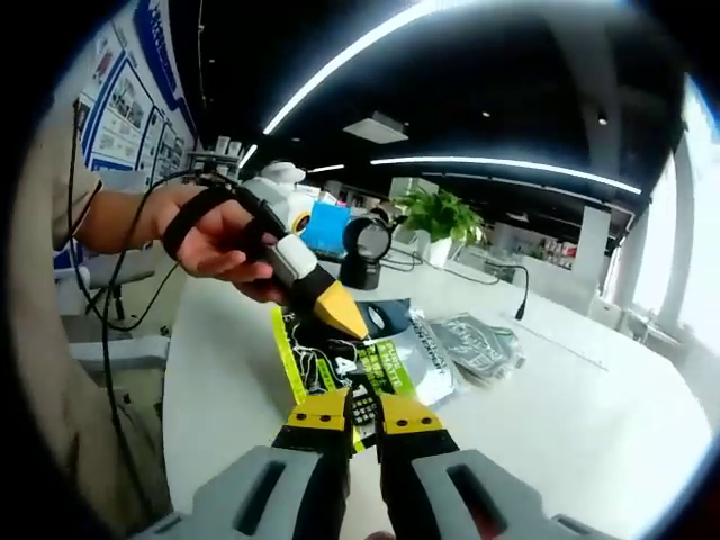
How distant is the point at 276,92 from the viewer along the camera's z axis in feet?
9.534

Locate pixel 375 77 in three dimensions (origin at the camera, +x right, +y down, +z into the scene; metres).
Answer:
(0.026, -2.613, 2.285)

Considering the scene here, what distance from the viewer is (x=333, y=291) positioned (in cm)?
17.8

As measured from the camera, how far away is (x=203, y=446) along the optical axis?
9.0 cm

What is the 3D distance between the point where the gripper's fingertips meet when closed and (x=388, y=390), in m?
0.045

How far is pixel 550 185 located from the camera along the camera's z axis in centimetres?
366.7

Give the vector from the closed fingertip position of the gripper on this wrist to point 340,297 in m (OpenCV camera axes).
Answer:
(-0.036, -0.040, 0.053)

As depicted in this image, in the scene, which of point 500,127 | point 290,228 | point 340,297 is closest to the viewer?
point 340,297

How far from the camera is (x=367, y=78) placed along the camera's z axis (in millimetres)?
2333

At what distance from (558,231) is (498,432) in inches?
229.93

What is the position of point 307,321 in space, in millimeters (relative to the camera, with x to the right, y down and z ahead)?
(-51, 34, 181)

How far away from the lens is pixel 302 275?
6.67 inches

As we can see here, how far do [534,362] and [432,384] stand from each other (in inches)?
8.64

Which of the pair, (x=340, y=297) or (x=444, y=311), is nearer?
(x=340, y=297)

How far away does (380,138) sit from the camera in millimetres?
4071

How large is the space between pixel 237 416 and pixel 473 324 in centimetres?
32.4

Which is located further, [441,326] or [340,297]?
[441,326]

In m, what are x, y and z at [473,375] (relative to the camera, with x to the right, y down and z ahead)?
(0.112, 0.109, 0.235)

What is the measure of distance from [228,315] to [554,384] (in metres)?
0.423

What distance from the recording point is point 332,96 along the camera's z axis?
296.9cm

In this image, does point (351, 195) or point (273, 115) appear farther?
point (351, 195)

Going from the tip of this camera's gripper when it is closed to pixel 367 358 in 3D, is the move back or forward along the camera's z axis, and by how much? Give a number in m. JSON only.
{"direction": "forward", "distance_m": 0.048}

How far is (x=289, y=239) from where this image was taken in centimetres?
16.9

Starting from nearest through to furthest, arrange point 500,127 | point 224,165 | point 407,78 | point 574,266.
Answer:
point 407,78
point 500,127
point 574,266
point 224,165

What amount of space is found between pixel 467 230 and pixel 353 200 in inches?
207.93

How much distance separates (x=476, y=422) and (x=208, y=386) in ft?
0.729

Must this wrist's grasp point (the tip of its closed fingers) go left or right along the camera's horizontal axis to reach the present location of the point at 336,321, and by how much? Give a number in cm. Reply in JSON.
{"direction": "left", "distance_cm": 3.8}
